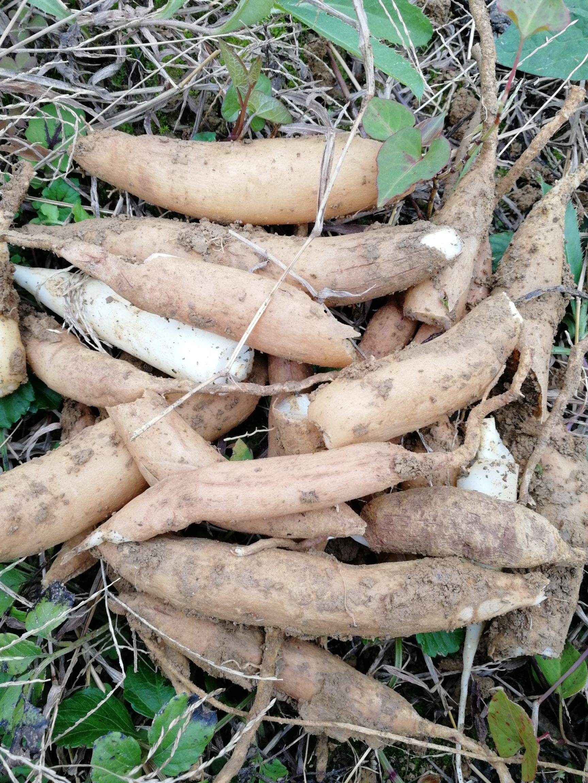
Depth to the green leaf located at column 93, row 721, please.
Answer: Approximately 0.418 m.
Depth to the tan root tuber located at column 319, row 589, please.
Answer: Approximately 0.392 m.
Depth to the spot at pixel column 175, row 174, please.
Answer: Approximately 0.448 m.
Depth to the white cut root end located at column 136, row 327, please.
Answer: Approximately 0.440 m.
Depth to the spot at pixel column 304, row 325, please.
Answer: Approximately 0.410 m.
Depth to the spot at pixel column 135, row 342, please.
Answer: Approximately 0.442 m.
